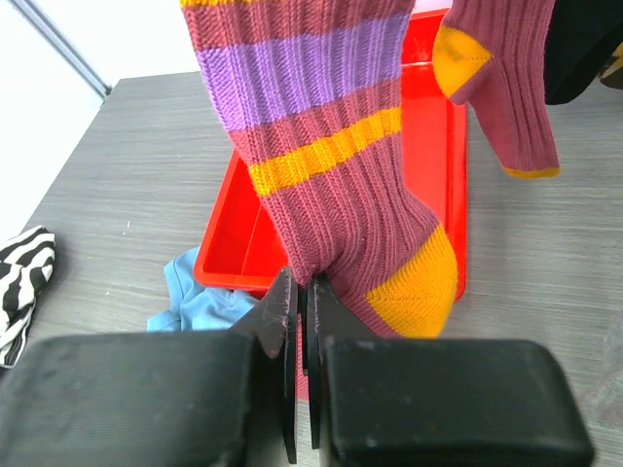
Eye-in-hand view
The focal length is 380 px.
The spot at pixel (x=224, y=55) and the spot at pixel (x=225, y=195): how much farther off is the second one? -> Along the viewing axis, the spot at pixel (x=225, y=195) lies beyond the spot at pixel (x=224, y=55) by 0.385 m.
Distance from the spot at pixel (x=104, y=150) to the spot at pixel (x=225, y=195)? -> The spot at pixel (x=225, y=195) and the spot at pixel (x=104, y=150) are 0.414 m apart.
Does the spot at pixel (x=512, y=334) or the spot at pixel (x=529, y=395) sit farther from the camera? -> Between the spot at pixel (x=512, y=334) and the spot at pixel (x=529, y=395), the one lying at greater depth is the spot at pixel (x=512, y=334).
Depth reading at the spot at pixel (x=104, y=150)? -> Looking through the camera, the spot at pixel (x=104, y=150) is about 0.744 m away.
What's the camera depth reading for the spot at pixel (x=419, y=225)? -> Looking through the camera, the spot at pixel (x=419, y=225) is about 0.154 m away.
depth from camera for the spot at pixel (x=599, y=324) -> In this image, the depth of the spot at pixel (x=599, y=324) is roughly 0.365 m.
